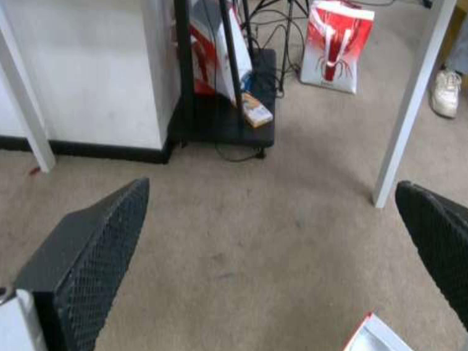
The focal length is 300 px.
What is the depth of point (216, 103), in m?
1.24
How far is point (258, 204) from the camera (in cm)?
100.9
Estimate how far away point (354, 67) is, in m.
1.43
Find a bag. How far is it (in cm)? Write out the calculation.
Pixel: (338, 31)
Endpoints: (306, 37), (362, 49)
Apparent size = √((362 - 306)² + (49 - 37)²) = 57 px
Actual size ≈ 25.9 cm
Depth = focal length × actual size / apparent size = 300 × 25.9 / 57 = 136.3 cm
